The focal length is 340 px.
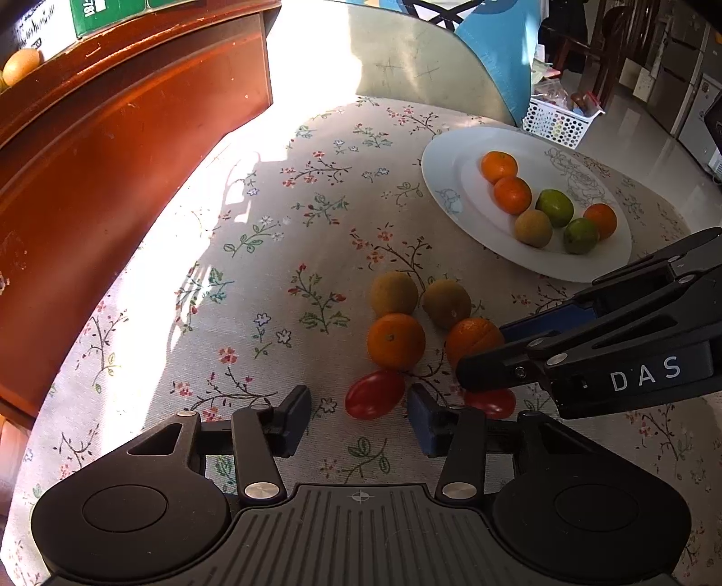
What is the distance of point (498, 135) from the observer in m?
0.296

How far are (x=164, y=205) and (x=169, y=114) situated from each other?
8.3 centimetres

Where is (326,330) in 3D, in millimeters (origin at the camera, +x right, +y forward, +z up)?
(-20, 189, -11)

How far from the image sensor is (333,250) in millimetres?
222

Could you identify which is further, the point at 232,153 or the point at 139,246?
the point at 232,153

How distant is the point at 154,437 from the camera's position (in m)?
0.074

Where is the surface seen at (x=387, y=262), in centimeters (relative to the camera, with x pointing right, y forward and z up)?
(1.7, 21.7, 3.2)

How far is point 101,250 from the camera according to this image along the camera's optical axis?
0.643ft

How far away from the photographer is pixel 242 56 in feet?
0.884

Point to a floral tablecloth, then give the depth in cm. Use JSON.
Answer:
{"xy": [280, 252], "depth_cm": 22.1}

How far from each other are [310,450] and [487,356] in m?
0.093

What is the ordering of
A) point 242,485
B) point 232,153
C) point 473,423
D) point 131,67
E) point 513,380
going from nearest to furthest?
point 242,485 < point 473,423 < point 513,380 < point 131,67 < point 232,153

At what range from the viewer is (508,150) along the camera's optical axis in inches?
11.44

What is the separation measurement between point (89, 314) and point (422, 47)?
0.414 m

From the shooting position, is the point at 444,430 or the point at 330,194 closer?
the point at 444,430

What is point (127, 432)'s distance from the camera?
0.147 metres

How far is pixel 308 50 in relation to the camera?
317 millimetres

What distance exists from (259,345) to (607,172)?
0.419 metres
